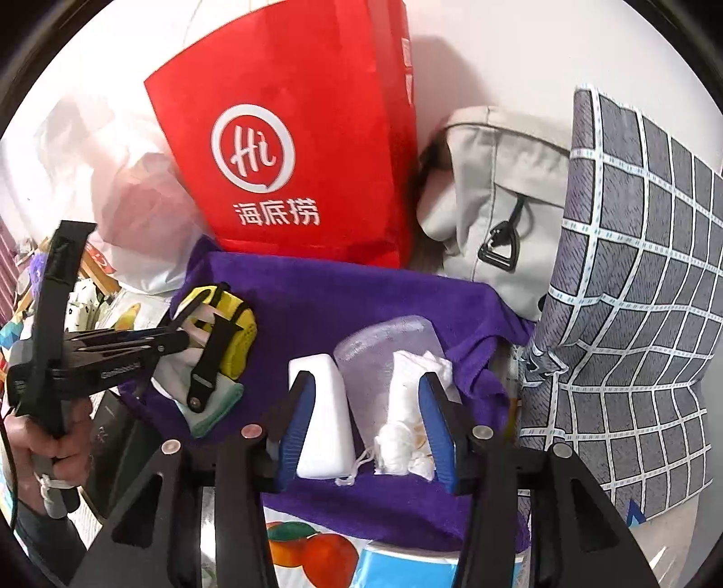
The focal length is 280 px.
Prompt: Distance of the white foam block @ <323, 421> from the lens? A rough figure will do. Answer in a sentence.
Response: It's about 15 centimetres away.

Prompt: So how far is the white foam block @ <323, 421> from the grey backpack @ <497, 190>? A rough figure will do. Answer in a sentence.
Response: I'd say 20 centimetres.

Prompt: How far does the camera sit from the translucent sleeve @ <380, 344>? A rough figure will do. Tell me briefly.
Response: Roughly 23 centimetres from the viewpoint.

